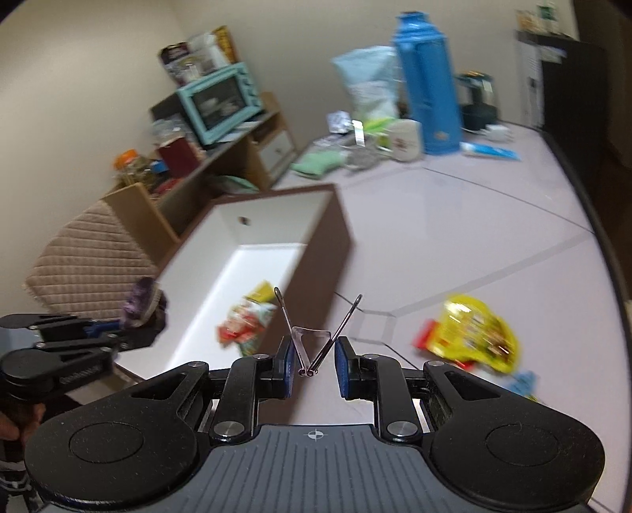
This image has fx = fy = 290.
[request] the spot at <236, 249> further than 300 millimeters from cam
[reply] Yes.
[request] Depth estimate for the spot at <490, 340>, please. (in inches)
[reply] 10.7 inches.
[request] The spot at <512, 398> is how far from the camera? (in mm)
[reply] 61 millimeters.
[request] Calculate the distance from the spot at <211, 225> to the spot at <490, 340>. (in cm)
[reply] 47.8 centimeters.
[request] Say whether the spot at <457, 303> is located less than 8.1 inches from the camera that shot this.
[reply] No.
